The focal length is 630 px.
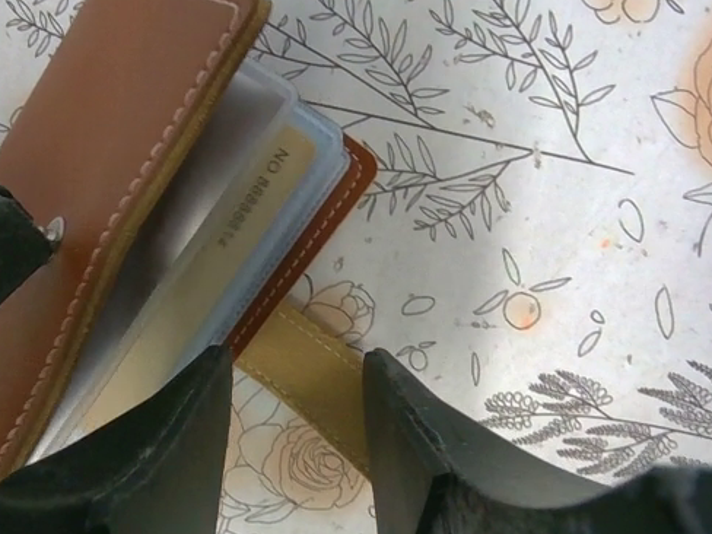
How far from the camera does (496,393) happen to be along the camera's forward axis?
16.3 cm

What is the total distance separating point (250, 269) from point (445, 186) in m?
0.05

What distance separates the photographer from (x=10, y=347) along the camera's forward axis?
10.2 centimetres

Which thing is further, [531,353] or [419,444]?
[531,353]

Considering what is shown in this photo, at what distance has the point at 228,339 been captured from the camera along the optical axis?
145mm

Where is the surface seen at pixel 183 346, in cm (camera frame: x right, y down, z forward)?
(-3.8, 1.7, 13.3)

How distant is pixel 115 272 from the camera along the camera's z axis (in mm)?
93

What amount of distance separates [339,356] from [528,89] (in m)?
0.08

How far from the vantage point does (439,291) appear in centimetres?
16.0

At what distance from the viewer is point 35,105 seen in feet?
0.44

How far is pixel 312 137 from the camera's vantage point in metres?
0.13

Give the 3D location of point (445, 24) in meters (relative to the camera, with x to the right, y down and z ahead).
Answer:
(0.021, -0.057, 0.152)

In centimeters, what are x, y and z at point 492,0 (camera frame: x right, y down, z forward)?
(3.1, -6.2, 15.2)

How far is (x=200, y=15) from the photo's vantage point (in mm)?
94

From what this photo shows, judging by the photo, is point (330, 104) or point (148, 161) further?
point (330, 104)

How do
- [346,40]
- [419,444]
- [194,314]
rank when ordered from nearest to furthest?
[419,444], [194,314], [346,40]

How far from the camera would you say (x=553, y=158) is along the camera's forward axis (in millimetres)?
156

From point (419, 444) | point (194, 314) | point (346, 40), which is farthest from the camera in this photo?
point (346, 40)

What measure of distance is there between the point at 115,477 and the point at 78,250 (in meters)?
0.04

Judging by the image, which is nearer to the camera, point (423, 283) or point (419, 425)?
point (419, 425)

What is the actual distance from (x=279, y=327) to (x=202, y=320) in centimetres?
2.5

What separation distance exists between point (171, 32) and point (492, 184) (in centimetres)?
8.7

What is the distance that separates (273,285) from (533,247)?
0.211 feet
